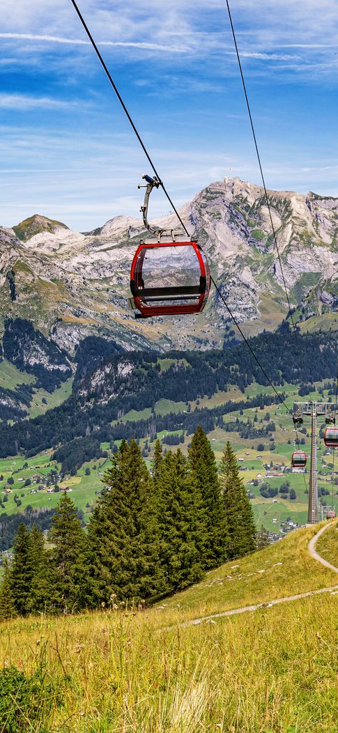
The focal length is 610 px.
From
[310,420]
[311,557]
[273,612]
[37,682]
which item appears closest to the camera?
[37,682]

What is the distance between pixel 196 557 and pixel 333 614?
45840 mm

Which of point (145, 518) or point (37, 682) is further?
point (145, 518)

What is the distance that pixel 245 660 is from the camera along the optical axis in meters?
9.32

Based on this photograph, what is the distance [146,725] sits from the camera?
5641 mm

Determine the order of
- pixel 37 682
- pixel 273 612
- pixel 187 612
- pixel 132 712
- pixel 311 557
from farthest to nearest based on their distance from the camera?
1. pixel 311 557
2. pixel 187 612
3. pixel 273 612
4. pixel 37 682
5. pixel 132 712

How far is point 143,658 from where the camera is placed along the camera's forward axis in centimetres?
886

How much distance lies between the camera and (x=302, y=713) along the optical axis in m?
7.02

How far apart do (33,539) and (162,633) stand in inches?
2342

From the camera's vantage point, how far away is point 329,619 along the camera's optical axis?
13.5m

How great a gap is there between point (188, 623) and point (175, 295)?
34.9 ft

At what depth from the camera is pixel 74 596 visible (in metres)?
60.1

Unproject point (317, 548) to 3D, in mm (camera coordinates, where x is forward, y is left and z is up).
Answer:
(44101, -10682, -13059)

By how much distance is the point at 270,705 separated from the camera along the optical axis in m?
7.18

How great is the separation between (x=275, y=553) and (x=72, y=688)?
4322 cm

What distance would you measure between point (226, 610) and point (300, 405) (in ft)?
110

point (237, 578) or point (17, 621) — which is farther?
point (237, 578)

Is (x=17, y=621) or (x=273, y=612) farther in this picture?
(x=17, y=621)

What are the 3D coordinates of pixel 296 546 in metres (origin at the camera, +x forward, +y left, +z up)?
(48.00, -9.99, -14.10)

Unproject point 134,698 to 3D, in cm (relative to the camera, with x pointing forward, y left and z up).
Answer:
(660, 38, -358)

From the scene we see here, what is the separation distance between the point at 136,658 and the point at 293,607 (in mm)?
11808

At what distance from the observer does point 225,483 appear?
3125 inches

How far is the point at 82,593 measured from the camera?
52813mm
